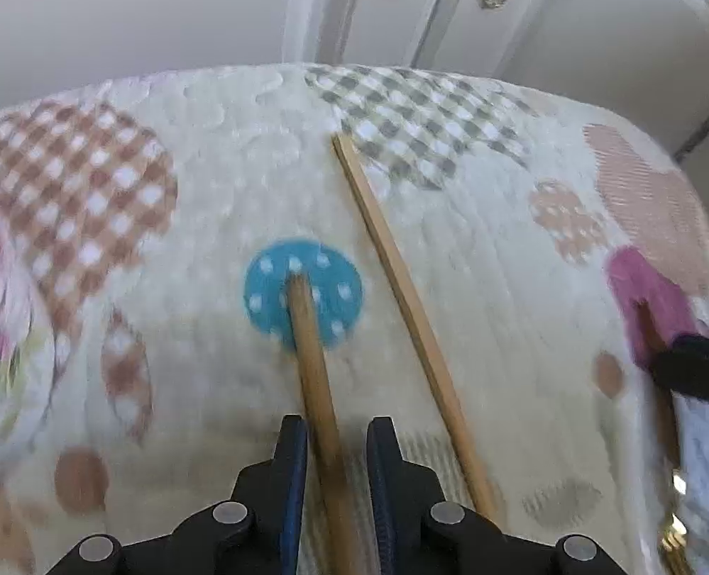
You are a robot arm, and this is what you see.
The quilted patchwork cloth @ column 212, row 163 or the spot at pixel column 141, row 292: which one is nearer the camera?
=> the spot at pixel column 141, row 292
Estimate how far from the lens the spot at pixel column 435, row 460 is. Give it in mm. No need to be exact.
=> 133 millimeters
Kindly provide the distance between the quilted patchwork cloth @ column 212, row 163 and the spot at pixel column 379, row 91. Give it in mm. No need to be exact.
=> 95 millimeters
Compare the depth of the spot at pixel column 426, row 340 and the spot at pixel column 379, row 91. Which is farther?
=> the spot at pixel column 379, row 91
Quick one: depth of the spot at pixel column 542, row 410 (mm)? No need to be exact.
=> 150 millimeters
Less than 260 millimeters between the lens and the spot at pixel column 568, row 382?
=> yep
